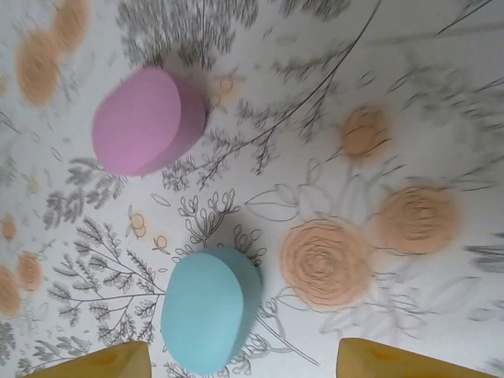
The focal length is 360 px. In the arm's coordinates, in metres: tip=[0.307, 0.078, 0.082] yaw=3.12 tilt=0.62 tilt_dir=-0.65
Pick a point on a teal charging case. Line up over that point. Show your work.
Teal charging case: pixel (209, 312)
Going straight down, the gripper lands at: (325, 287)
Gap right in the image ~ -0.044 m
Gap up in the image ~ -0.010 m
Image right, in the arm's axes = (cos(yaw), sin(yaw)) = (cos(3.12), sin(3.12)) = (-1.000, 0.022)
Image up, in the arm's axes = (-sin(yaw), cos(yaw)) = (-0.022, -1.000)
Move = gap right * image right + gap up * image up = -0.044 * (-1.000, 0.022) + (-0.010) * (-0.022, -1.000) = (0.044, 0.009) m
Target = tip + move = (0.307, 0.078) + (0.044, 0.009) = (0.351, 0.087) m
Distance to move = sqrt(0.044**2 + 0.009**2) = 0.045 m
Lined up already (within 0.02 m)? 0.045 >= 0.02, so no
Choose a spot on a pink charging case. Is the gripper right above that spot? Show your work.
Pink charging case: pixel (147, 121)
Going straight down, the gripper lands at: (325, 287)
Gap right in the image ~ -0.073 m
Gap up in the image ~ 0.074 m
Image right, in the arm's axes = (cos(yaw), sin(yaw)) = (cos(3.12), sin(3.12)) = (-1.000, 0.022)
Image up, in the arm's axes = (-sin(yaw), cos(yaw)) = (-0.022, -1.000)
Move = gap right * image right + gap up * image up = -0.073 * (-1.000, 0.022) + 0.074 * (-0.022, -1.000) = (0.071, -0.076) m
Target = tip + move = (0.307, 0.078) + (0.071, -0.076) = (0.378, 0.002) m
Distance to move = sqrt(0.071**2 + (-0.076)**2) = 0.104 m
Lined up (within 0.02 m)? 0.104 >= 0.02, so no
